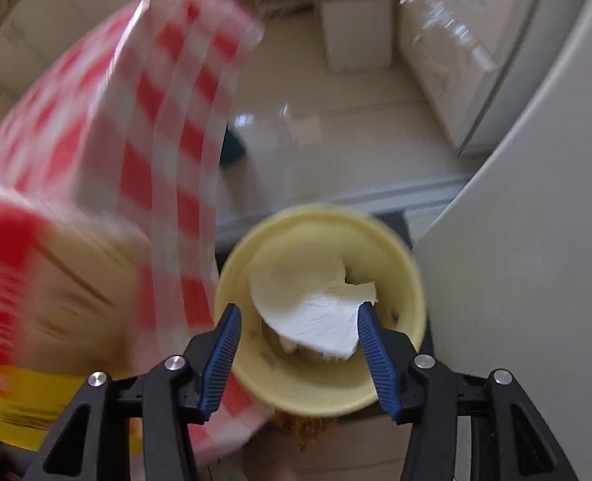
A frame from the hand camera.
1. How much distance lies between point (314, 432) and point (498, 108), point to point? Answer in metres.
I'd say 0.608 m.
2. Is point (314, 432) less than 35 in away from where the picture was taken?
yes
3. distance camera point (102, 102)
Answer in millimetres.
About 170 mm.
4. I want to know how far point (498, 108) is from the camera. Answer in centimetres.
Maybe 30.1 cm.
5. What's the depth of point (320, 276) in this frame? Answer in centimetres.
The camera is 33.3 cm from point (320, 276).
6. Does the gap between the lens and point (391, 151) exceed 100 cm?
no
